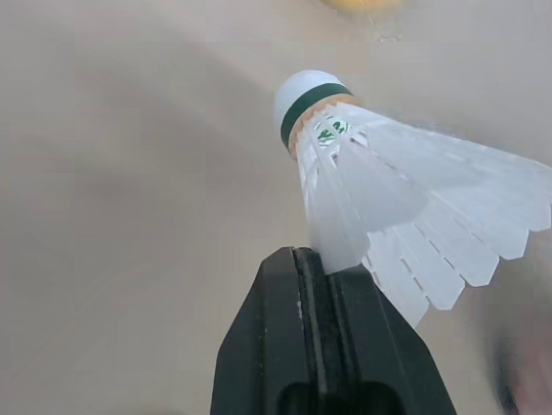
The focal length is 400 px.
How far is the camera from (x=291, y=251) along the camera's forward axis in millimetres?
80

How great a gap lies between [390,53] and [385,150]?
0.693 feet

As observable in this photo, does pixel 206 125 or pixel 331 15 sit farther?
pixel 331 15

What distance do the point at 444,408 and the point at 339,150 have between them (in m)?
0.070

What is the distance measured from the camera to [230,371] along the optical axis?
0.060 meters

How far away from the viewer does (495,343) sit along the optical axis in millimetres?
202

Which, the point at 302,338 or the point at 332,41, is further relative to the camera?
the point at 332,41

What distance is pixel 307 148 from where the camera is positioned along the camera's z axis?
0.115m

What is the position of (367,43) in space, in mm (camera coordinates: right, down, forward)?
(65, -117, 292)

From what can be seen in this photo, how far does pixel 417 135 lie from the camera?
11.7 cm

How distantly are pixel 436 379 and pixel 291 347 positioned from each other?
2.3cm

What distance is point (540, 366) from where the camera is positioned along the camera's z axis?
20.2 cm

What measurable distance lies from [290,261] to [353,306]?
16 millimetres

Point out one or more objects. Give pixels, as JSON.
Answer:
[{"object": "shuttlecock", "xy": [394, 197]}]

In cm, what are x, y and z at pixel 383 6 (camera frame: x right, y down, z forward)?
(8.3, -15.4, 31.5)

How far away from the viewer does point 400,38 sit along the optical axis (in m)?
0.304

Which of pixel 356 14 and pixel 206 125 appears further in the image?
pixel 356 14

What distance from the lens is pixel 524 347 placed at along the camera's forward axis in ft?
0.673
